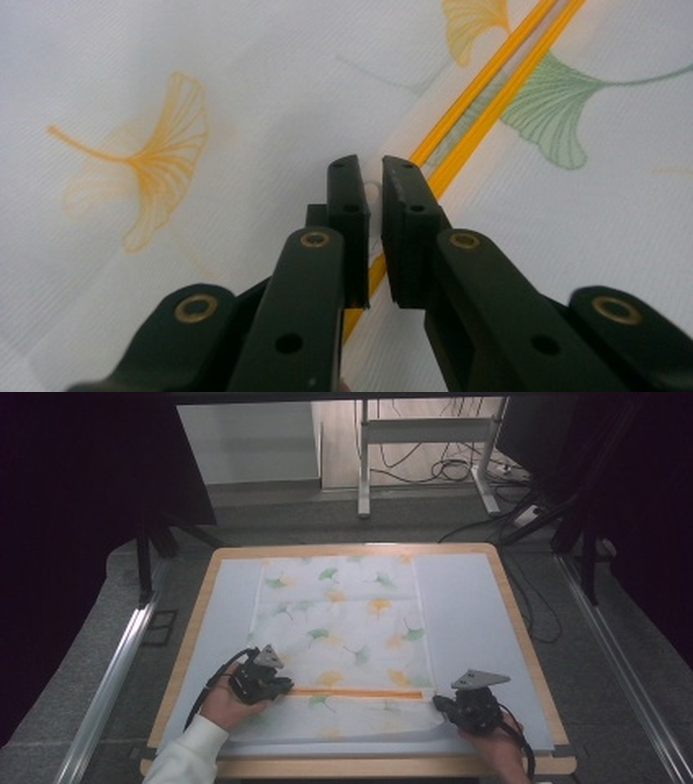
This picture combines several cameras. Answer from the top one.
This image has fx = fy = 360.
Point column 208, row 246 and the orange zipper at column 481, row 85: distance, in inches? Round it. Just the number.
=> 4
What's the camera's distance to the orange zipper at column 481, row 85, in inches? Round it. Just the number.
=> 5
Find the real distance, not the image one, between point column 365, row 67 and point column 618, row 194. Answer in inches. Round it. Just the number.
=> 4
